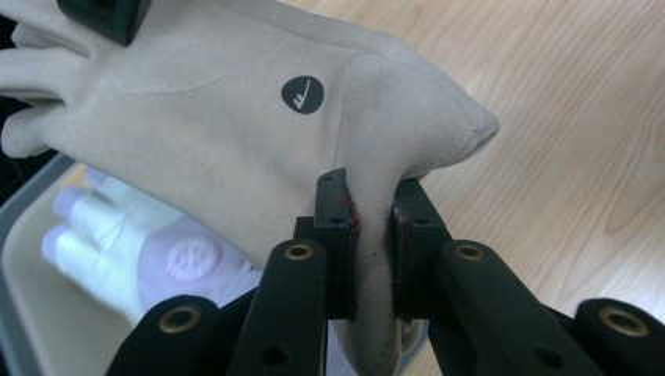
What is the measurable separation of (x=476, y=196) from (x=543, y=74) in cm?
11.3

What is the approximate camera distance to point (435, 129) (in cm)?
9.4

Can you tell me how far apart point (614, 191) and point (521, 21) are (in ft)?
0.527

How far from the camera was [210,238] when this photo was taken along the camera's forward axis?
19.3cm

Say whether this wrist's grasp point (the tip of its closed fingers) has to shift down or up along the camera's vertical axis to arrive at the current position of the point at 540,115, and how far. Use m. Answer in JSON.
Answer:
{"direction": "up", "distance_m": 0.060}

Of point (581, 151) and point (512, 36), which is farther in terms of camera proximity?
point (512, 36)

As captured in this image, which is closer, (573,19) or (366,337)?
(366,337)

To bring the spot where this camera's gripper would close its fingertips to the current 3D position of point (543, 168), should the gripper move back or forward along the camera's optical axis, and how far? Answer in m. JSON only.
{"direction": "forward", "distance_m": 0.114}

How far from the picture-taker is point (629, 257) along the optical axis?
19.3 cm

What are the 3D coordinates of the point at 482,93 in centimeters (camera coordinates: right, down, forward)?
(11.7, -7.5, 26.5)

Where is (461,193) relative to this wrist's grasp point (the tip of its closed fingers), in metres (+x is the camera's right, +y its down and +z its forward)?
(0.080, -0.004, 0.124)

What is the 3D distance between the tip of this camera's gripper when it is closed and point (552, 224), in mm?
162

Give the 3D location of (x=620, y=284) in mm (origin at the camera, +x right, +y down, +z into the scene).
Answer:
(161, 54, 189)

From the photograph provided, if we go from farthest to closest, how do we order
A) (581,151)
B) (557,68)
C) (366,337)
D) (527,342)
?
(557,68), (581,151), (366,337), (527,342)

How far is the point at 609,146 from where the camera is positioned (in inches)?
8.70

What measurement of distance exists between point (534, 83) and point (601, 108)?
47 millimetres

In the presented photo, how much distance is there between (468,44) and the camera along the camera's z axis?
11.36 inches

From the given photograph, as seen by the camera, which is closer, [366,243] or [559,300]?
[366,243]

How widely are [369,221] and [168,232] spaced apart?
15.3 centimetres

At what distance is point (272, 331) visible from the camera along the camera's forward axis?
0.052m

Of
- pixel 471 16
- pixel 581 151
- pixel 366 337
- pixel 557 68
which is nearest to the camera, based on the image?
pixel 366 337

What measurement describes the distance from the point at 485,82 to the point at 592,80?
71mm

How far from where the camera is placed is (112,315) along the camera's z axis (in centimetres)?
24.5

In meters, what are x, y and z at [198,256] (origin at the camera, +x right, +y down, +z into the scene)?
(-0.075, 0.038, 0.191)

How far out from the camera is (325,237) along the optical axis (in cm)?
7.8

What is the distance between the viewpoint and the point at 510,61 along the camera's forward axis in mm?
269
